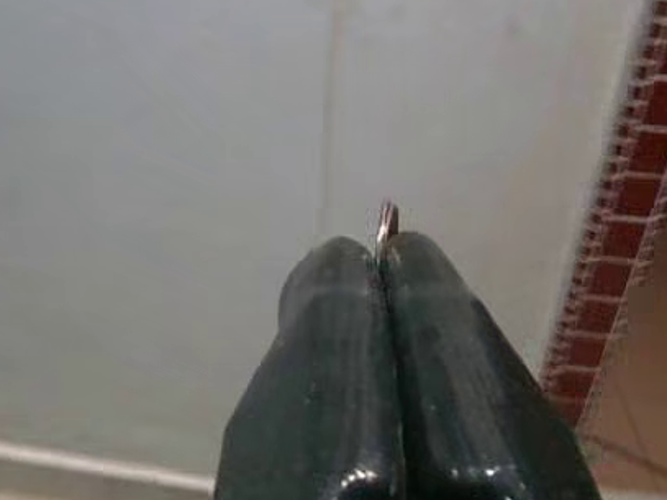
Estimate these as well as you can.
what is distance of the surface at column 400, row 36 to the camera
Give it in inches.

28.0 in

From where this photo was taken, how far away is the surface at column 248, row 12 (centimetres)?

71.2 cm

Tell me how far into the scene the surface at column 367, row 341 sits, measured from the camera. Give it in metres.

0.069 m

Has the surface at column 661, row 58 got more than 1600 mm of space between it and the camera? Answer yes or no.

no

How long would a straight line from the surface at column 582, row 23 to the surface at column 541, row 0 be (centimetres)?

5.0 cm

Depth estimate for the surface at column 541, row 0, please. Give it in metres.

0.681 m

